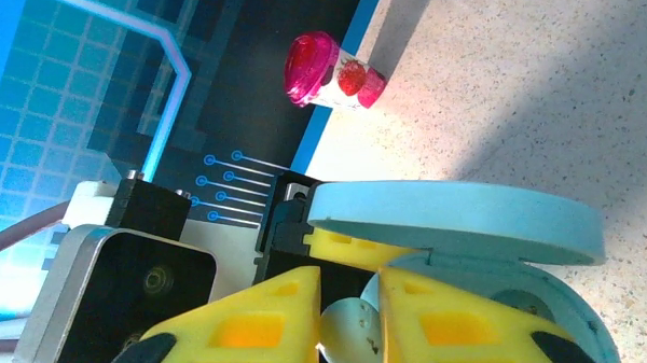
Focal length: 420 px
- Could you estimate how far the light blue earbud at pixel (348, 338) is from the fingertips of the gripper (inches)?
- 0.4 in.
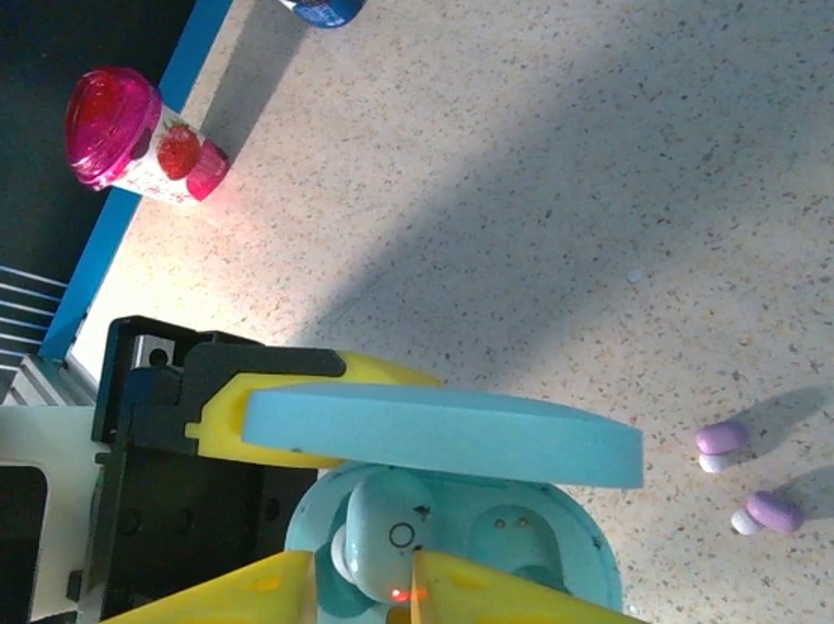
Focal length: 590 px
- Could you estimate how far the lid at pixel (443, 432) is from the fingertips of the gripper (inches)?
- 1.4 in.
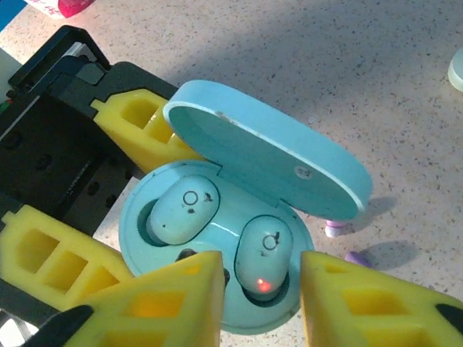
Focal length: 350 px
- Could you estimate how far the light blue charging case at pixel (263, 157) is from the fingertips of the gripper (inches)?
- 1.2 in.
